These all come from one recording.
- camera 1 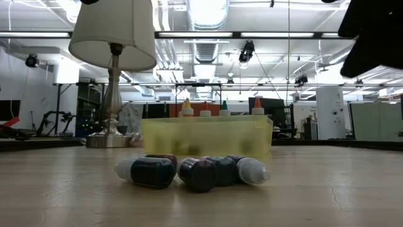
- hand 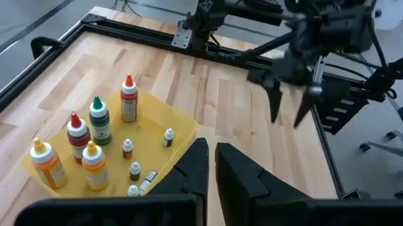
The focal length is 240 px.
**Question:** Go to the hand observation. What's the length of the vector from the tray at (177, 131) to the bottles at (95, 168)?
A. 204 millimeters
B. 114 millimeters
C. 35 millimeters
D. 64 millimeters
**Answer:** A

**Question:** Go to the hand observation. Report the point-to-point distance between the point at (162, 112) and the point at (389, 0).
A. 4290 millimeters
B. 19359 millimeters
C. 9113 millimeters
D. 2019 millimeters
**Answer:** A

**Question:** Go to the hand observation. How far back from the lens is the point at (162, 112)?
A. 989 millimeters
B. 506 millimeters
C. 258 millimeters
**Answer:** B

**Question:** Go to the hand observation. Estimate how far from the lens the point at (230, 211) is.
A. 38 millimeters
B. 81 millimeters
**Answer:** B

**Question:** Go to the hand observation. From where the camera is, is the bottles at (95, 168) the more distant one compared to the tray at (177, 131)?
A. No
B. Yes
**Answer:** A

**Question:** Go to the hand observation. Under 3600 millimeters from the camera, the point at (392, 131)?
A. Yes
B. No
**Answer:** A

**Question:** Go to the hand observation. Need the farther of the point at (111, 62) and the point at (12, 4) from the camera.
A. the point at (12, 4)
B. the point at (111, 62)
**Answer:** A

